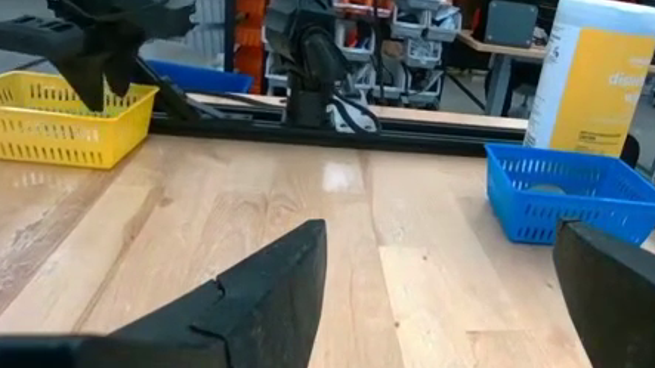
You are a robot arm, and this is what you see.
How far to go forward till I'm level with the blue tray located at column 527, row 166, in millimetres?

377 millimetres

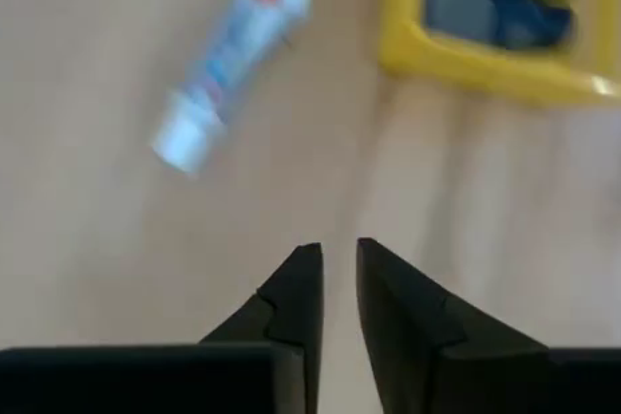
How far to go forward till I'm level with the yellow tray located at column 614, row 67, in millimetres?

149 millimetres

